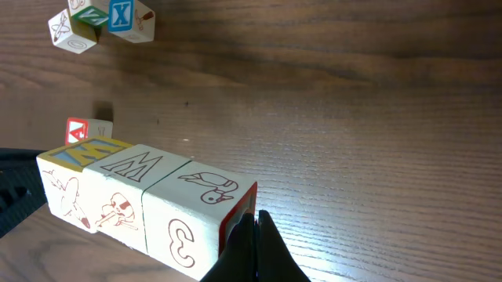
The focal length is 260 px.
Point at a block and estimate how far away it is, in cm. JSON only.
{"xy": [131, 23], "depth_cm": 23.1}
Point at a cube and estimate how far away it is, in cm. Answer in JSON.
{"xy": [72, 34], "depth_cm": 26.1}
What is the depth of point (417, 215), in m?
0.183
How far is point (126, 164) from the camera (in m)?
0.102
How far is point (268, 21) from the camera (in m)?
0.219
